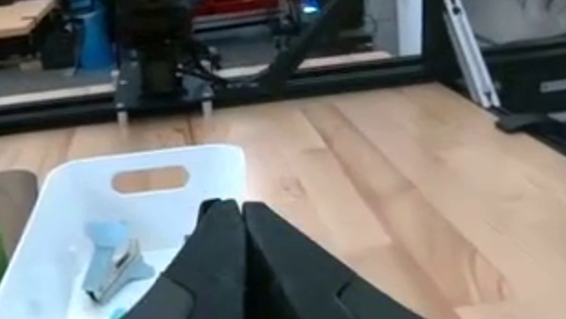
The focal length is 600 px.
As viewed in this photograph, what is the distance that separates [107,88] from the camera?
2.678 ft

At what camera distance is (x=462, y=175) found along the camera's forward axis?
0.56 metres

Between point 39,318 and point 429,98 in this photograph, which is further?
point 429,98

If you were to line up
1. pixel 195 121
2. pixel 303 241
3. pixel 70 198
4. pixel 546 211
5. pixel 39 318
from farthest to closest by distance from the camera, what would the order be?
pixel 195 121 > pixel 546 211 > pixel 70 198 > pixel 39 318 > pixel 303 241

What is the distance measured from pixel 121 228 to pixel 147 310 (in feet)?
1.14

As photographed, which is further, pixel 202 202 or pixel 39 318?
pixel 202 202

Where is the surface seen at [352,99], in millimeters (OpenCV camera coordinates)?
(85, -76, 775)

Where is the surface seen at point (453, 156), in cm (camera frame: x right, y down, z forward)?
(15.9, -0.3, 60.0)

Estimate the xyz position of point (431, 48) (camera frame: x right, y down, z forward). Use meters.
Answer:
(0.191, -0.147, 0.814)

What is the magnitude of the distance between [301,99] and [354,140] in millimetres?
157

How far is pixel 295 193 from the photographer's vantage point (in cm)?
54.0

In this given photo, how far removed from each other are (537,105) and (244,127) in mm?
413

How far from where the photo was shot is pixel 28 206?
404 mm

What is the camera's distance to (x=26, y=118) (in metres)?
0.74

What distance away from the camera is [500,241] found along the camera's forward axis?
1.513ft

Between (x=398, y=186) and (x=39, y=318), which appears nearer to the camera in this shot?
(x=39, y=318)

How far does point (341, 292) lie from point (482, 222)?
43.8 cm

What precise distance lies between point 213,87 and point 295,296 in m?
0.72

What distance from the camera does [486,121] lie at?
0.69 metres

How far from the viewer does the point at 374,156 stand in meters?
0.61

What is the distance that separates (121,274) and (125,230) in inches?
1.18

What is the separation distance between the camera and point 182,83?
30.43 inches

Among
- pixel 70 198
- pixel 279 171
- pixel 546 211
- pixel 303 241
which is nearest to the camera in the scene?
pixel 303 241
